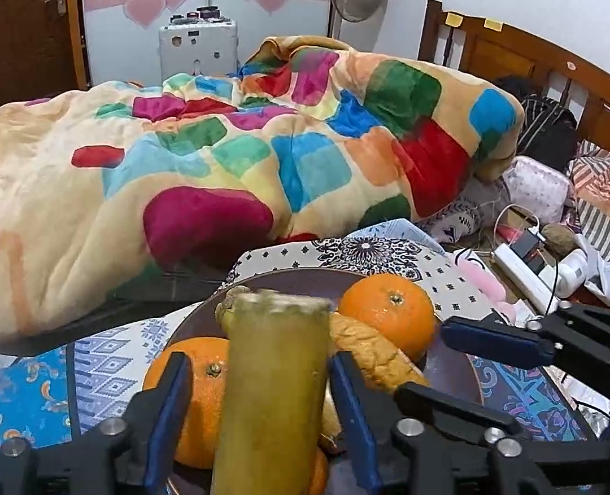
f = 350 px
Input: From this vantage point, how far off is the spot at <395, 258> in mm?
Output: 290 millimetres.
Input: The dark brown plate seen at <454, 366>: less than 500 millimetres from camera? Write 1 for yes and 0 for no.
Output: 1
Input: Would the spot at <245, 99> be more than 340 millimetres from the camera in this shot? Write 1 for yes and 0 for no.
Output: 1
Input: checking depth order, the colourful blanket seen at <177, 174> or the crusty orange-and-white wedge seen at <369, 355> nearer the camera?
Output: The crusty orange-and-white wedge.
